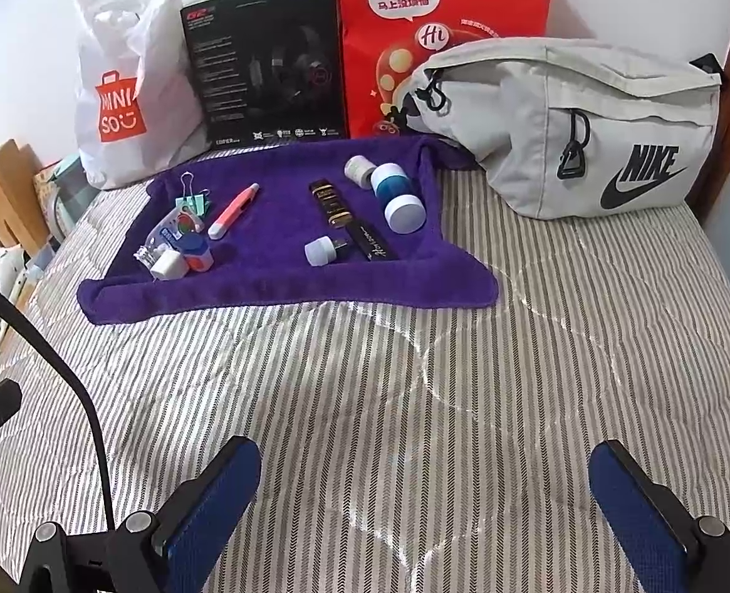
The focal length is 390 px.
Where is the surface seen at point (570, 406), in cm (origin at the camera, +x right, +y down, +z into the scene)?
(14.4, 7.7, 23.7)

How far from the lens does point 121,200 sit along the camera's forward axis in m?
0.50

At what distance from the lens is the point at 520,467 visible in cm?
21.6

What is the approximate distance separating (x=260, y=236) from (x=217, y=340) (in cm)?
11.9

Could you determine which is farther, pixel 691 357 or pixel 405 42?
pixel 405 42

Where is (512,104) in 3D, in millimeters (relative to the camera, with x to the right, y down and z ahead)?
(123, -173, 294)

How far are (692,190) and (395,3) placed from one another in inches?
22.90

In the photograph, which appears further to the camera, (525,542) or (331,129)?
(331,129)

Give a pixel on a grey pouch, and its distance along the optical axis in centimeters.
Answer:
[580,122], 27.7 centimeters

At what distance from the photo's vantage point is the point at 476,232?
35.8 centimetres

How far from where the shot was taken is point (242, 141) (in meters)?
0.51

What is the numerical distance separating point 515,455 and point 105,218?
0.59 m

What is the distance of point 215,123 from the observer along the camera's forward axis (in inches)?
19.35

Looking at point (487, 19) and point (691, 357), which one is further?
point (487, 19)

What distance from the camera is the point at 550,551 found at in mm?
177

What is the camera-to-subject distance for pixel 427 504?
20.9 centimetres

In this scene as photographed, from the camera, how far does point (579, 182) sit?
1.019 feet

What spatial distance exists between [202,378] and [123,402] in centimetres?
8.6
